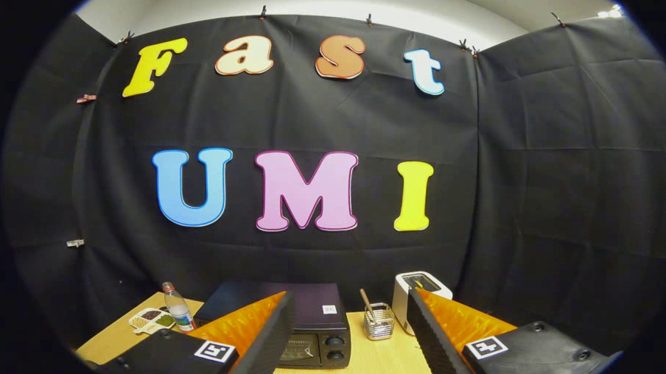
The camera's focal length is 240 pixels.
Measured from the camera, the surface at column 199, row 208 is 74cm away.
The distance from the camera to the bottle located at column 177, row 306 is 44cm.
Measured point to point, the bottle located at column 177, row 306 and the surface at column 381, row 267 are 71cm apart.
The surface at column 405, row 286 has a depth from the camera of 61cm.
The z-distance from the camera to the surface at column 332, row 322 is 41cm.
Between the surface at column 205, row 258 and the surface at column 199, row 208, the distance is 21cm.
